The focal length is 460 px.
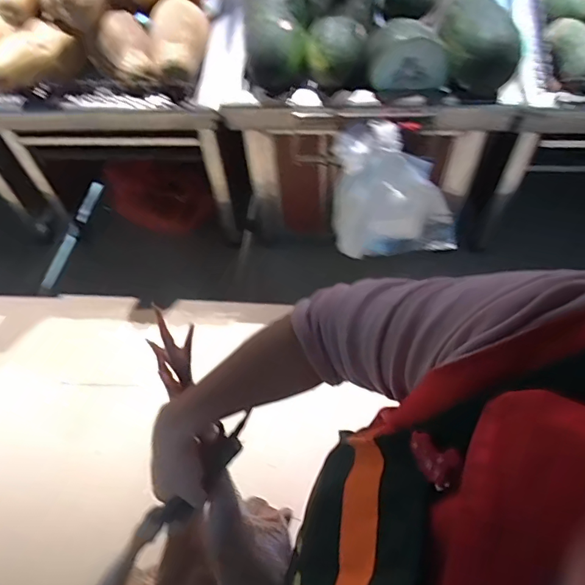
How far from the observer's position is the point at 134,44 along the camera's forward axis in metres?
1.36

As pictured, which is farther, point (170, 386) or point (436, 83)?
point (436, 83)

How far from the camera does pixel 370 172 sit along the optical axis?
4.397 ft

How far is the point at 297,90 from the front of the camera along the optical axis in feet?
4.25

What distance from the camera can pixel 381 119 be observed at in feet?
4.13

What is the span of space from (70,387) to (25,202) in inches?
30.98

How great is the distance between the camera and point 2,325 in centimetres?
171.9

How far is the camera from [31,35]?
1317 mm

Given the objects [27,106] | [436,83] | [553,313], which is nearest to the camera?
[553,313]

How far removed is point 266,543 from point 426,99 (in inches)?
43.68

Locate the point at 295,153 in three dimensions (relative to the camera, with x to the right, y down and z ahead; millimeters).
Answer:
(8, -421, 1392)

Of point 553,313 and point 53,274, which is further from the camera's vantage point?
point 53,274

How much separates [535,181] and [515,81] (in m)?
0.40

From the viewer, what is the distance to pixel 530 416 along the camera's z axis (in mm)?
205

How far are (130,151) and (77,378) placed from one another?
0.88 m

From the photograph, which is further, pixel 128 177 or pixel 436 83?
pixel 128 177

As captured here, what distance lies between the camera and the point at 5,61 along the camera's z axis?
1.28m

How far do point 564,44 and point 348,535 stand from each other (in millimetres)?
1201

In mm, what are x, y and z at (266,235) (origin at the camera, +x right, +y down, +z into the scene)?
(-111, -245, 1978)

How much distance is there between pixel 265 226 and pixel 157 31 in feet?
2.70

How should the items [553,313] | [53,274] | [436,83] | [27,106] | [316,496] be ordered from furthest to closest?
[53,274]
[27,106]
[436,83]
[316,496]
[553,313]

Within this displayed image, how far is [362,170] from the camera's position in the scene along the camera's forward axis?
134.9 centimetres

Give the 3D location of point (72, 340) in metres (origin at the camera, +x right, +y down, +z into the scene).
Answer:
(-0.842, 0.185, 1.762)
